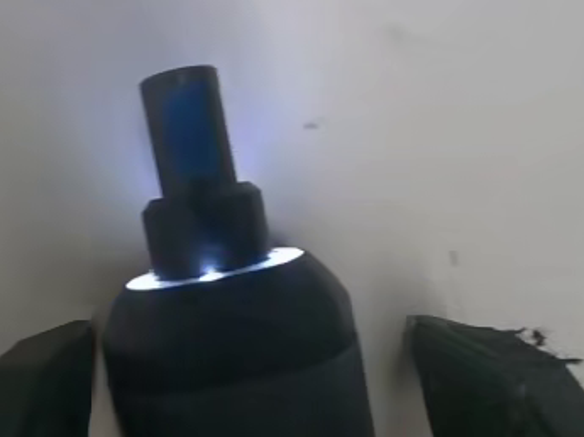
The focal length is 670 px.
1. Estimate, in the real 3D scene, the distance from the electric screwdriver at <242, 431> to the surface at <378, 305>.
0.035 meters.
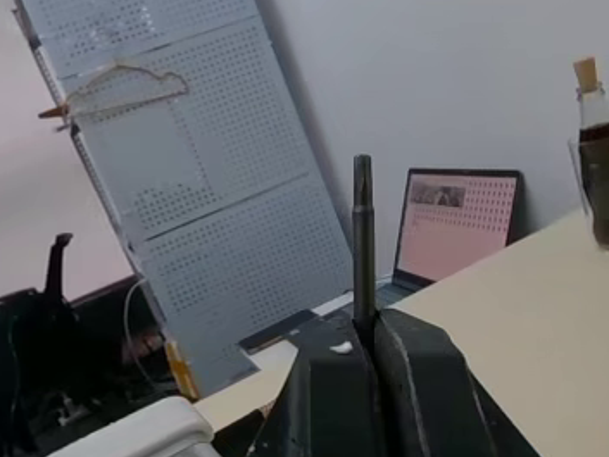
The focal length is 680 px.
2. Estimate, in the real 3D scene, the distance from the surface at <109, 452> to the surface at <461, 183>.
1.015 meters.
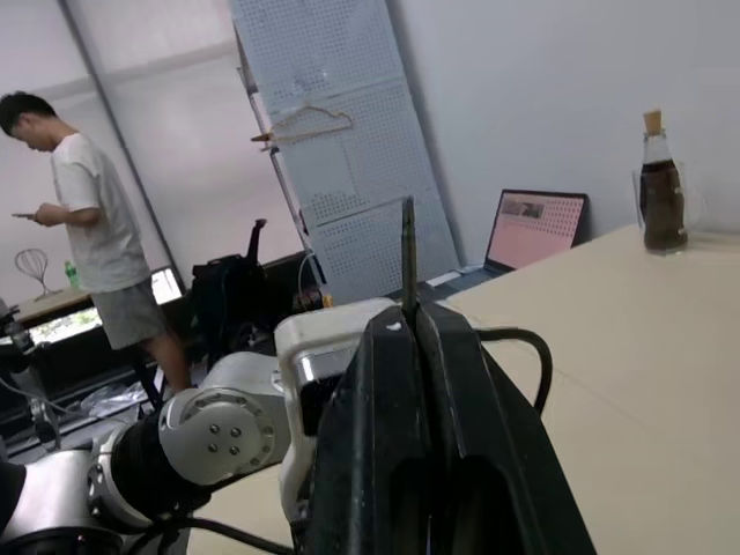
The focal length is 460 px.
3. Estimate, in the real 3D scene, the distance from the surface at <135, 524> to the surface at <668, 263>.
0.709 meters.
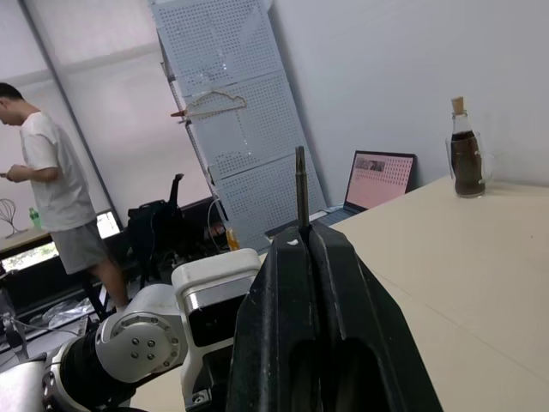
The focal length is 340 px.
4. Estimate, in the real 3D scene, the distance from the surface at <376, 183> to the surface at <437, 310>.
0.711 meters.
